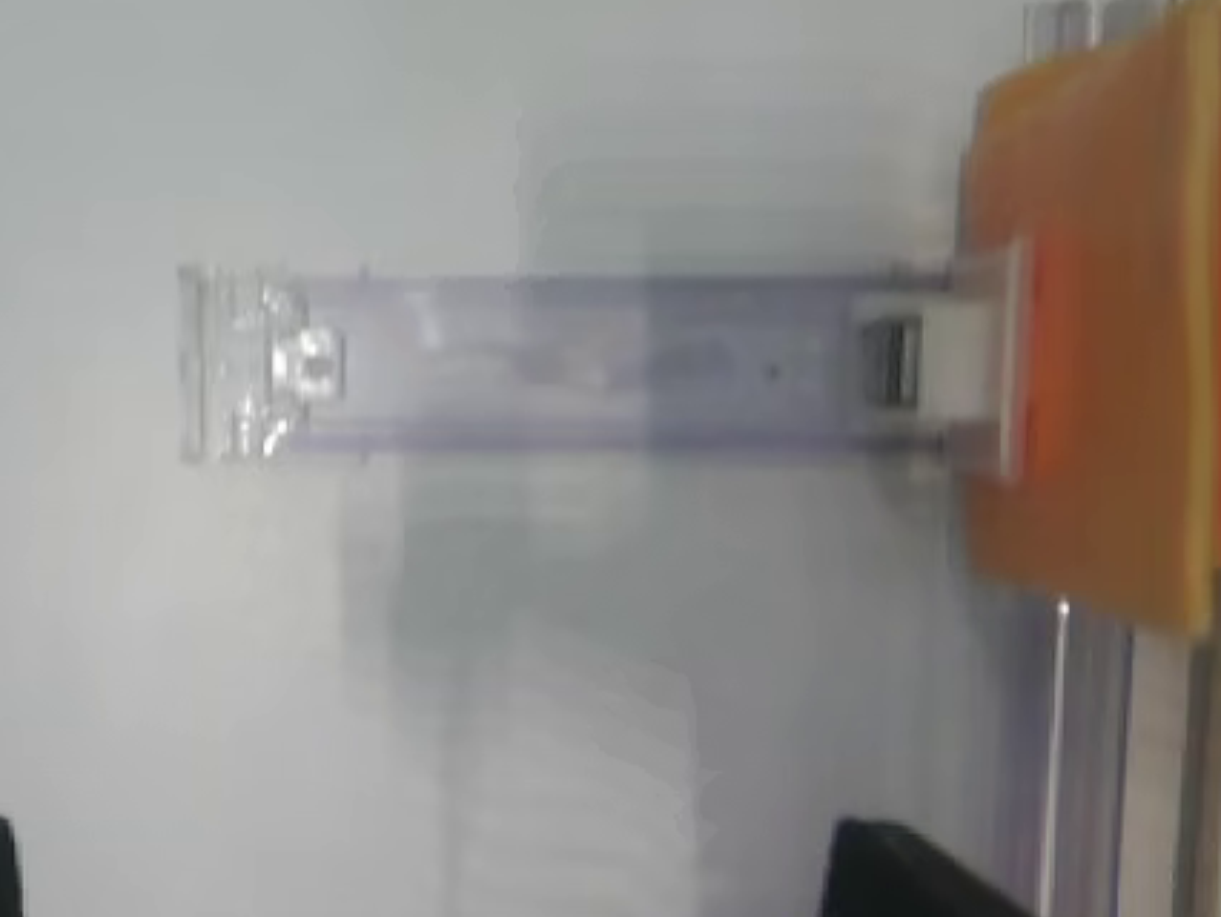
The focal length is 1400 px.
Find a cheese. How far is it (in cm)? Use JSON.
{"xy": [1107, 302], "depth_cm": 20.8}
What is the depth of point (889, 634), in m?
0.29
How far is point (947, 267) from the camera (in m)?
0.28
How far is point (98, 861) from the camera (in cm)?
30.2
